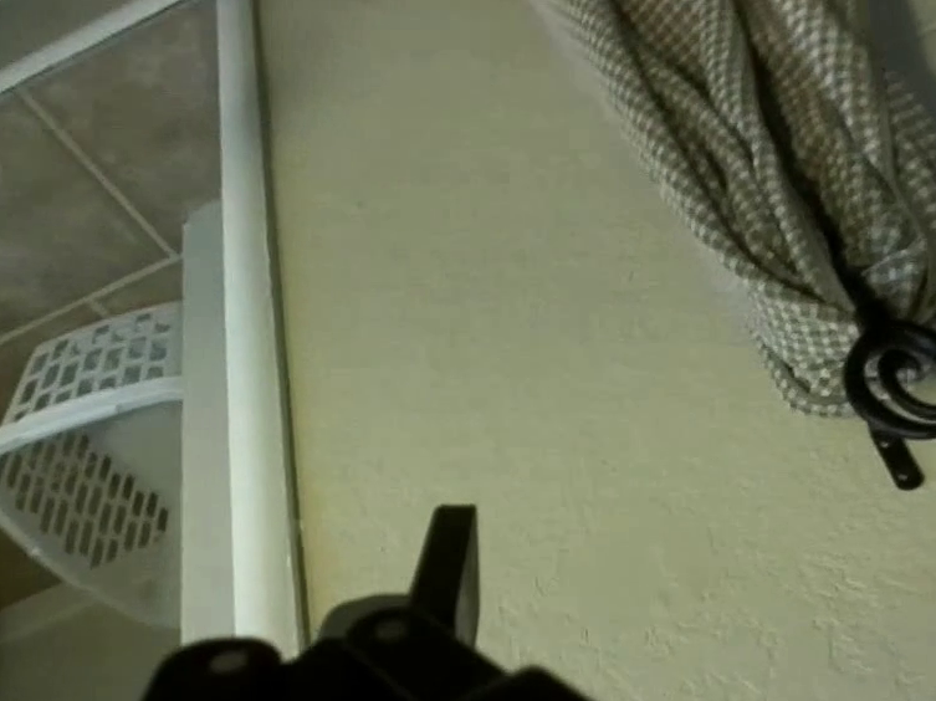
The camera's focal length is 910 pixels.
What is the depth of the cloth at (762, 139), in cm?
48.6
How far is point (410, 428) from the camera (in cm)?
60.4
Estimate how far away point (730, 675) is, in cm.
45.1
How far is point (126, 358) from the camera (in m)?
1.26
